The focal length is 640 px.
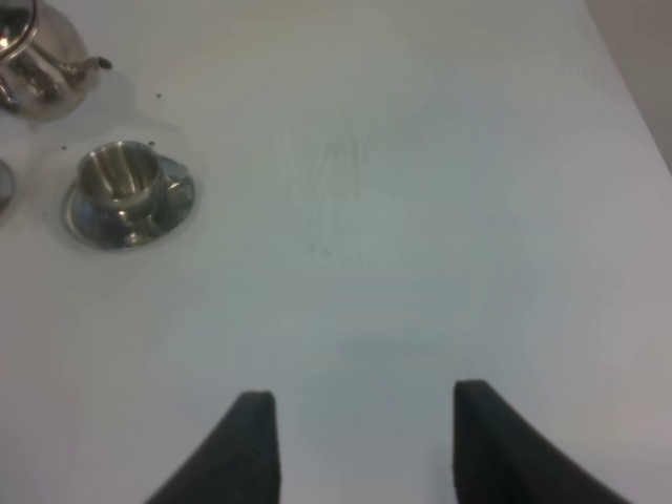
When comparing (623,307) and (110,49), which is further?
(110,49)

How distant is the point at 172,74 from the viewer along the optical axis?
0.585m

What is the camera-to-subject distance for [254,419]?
0.336 feet

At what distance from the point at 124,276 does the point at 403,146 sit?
24.7cm

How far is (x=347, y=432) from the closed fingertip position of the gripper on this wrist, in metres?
0.279

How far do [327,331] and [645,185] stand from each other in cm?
28.9

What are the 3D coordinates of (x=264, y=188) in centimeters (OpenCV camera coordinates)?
(-5.9, -5.1, 50.6)

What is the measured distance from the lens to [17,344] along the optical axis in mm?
417

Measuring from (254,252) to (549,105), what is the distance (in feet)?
0.988

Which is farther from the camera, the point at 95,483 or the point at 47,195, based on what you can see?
the point at 47,195

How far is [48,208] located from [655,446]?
446 mm

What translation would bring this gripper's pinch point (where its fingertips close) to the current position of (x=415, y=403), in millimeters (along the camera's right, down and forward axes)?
(45, 64, 280)

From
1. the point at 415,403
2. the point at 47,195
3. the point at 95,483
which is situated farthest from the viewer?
the point at 47,195

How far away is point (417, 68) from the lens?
1.970 feet

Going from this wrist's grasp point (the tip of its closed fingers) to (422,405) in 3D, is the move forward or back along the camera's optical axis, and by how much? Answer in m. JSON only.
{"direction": "forward", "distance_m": 0.279}

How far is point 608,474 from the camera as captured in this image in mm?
377

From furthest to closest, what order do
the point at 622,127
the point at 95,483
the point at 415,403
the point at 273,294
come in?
the point at 622,127 > the point at 273,294 > the point at 415,403 > the point at 95,483

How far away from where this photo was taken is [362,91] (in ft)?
1.898

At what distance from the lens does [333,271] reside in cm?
45.9

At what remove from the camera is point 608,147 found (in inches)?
21.39

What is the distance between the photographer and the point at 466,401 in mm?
106

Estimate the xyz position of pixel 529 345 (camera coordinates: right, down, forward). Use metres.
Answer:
(0.127, 0.062, 0.426)

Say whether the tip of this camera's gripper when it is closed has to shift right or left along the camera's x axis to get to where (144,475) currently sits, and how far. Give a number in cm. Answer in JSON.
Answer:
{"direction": "left", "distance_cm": 11.3}

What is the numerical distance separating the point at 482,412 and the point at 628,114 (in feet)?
1.779

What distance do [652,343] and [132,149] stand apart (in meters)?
0.379

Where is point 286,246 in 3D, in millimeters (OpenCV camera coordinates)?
(-39, -5, 472)
